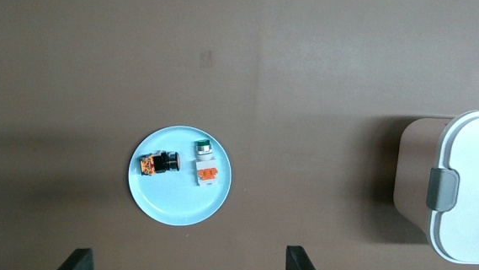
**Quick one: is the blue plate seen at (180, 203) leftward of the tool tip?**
Yep

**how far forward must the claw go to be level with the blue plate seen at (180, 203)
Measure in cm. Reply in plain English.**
Counting only the direction the gripper points, the blue plate seen at (180, 203) is ahead of the jaw tips by 43.3 centimetres.

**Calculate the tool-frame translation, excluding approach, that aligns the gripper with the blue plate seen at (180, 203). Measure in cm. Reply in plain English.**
The in-plane displacement from the gripper axis to the blue plate seen at (180, 203) amounts to 5.0 centimetres to the left and 11.1 centimetres down.

